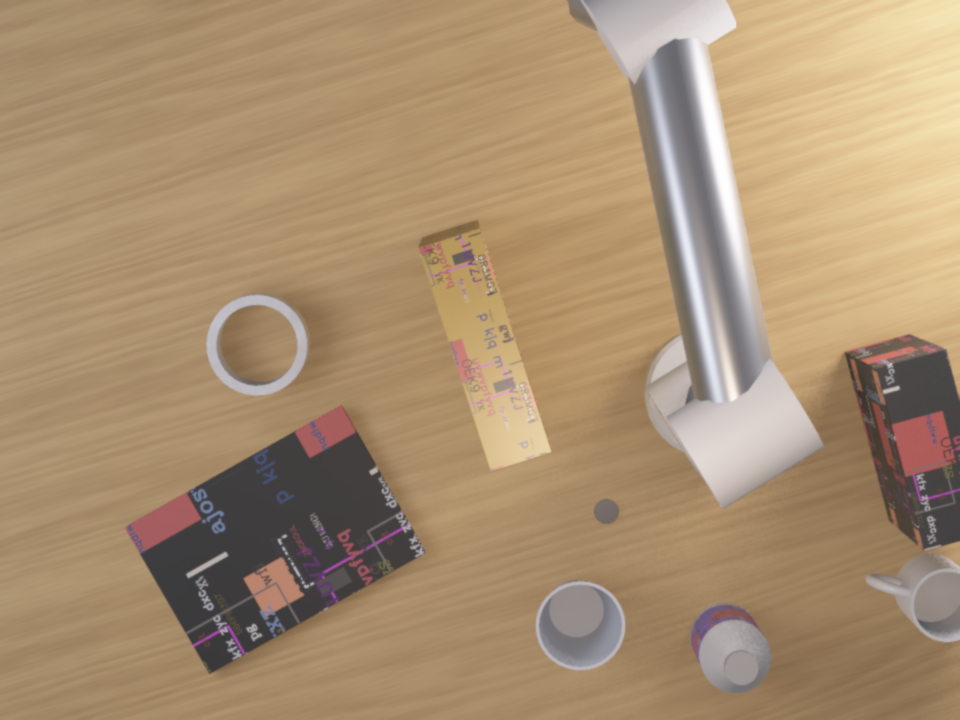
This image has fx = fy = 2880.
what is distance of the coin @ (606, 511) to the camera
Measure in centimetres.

275 centimetres

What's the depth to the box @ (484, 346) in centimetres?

245 centimetres

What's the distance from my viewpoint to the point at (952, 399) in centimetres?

254 centimetres

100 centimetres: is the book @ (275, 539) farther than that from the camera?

yep

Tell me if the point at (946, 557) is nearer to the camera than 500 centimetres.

yep

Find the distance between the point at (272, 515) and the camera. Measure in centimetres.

273 centimetres

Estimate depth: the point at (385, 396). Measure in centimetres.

274 centimetres

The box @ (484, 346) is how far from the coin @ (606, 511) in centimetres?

36 centimetres

